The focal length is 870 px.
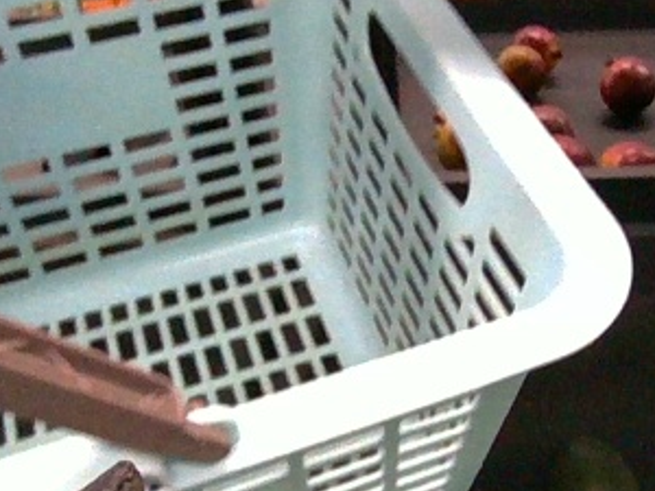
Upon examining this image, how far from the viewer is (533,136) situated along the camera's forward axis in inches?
10.95

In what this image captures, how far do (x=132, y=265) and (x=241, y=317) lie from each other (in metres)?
0.07

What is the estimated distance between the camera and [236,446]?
19.8cm

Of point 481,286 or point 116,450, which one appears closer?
point 116,450

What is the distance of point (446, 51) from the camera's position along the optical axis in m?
0.31

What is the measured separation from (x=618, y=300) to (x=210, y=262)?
0.32 metres

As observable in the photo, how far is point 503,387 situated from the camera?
0.24 metres

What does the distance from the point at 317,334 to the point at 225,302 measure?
5.5 centimetres

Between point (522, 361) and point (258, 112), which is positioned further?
point (258, 112)

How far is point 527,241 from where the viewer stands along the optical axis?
257 mm

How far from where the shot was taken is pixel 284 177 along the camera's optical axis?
494 mm

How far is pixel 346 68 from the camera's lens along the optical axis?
1.346ft

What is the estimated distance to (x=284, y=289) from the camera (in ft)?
1.58

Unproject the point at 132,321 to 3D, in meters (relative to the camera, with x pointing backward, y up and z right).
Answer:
(-0.479, -0.042, -0.103)

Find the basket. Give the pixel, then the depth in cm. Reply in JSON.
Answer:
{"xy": [232, 184], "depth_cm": 49.2}

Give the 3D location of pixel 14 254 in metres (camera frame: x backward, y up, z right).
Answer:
(-0.518, -0.006, -0.176)

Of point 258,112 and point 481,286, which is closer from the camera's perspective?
point 481,286

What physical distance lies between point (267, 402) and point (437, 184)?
0.15 metres
